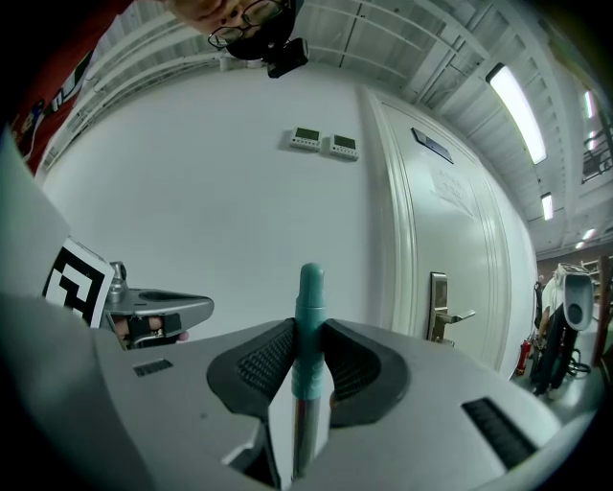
The z-distance from the camera to the point at (193, 135) is 33.5 centimetres.
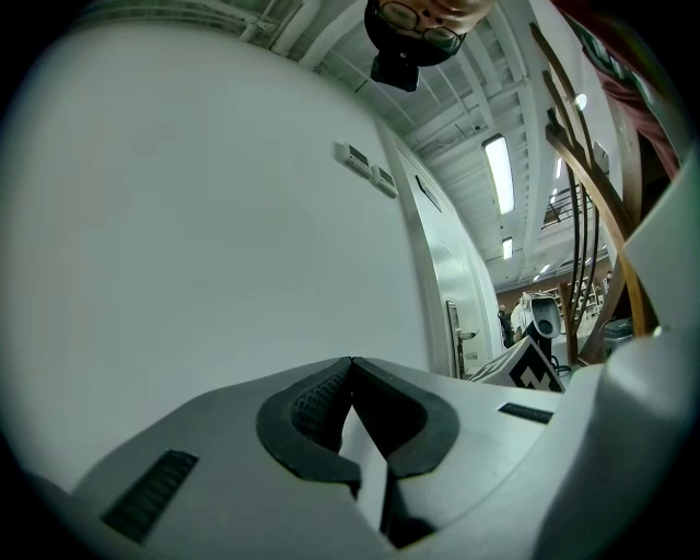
The z-distance from the camera to the point at (339, 178) is 31.7 centimetres.
